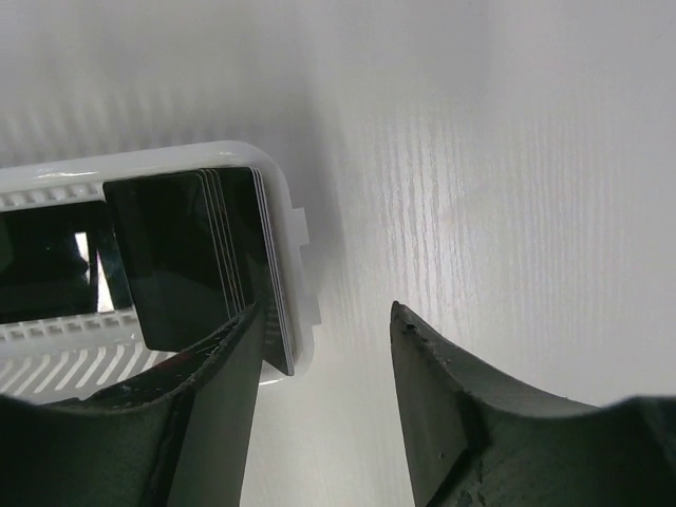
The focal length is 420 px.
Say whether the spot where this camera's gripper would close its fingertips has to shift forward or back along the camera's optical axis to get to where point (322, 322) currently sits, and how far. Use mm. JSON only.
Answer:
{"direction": "forward", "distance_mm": 66}

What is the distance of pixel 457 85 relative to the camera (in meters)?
0.185

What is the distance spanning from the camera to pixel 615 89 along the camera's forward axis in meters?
0.190

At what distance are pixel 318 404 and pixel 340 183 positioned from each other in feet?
0.399

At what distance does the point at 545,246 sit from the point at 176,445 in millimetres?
199

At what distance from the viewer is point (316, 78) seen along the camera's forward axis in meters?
0.181

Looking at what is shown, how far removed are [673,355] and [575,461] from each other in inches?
10.05

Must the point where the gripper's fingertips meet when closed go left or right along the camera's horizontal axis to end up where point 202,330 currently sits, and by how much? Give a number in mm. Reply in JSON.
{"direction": "left", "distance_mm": 56}

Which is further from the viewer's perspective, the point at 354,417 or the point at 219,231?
the point at 354,417

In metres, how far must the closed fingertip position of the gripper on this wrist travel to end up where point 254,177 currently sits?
0.058

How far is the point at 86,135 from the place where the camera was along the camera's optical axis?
0.182 m

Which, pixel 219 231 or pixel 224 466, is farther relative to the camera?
pixel 219 231

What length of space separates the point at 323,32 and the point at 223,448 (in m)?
0.164

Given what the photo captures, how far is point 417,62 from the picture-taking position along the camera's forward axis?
182 mm

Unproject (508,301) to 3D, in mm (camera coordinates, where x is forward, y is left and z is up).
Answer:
(218, -90, -23)

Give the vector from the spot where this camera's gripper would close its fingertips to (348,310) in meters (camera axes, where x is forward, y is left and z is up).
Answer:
(0.065, -0.009, -0.007)

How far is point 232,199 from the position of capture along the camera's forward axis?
16.1cm

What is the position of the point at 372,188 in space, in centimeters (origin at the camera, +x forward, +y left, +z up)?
(19.6, -1.6, 3.2)

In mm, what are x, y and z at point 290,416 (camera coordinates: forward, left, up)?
(230, 26, -89)

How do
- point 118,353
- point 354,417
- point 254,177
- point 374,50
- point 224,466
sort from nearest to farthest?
point 224,466
point 254,177
point 374,50
point 118,353
point 354,417

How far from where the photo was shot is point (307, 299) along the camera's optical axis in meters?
0.210

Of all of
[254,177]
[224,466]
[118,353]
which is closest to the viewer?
[224,466]

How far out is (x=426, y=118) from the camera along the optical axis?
7.43 inches

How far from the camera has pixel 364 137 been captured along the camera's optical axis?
19.0cm

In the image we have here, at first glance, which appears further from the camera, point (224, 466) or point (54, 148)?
point (54, 148)

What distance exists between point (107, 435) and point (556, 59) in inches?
8.51

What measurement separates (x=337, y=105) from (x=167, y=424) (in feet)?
0.515
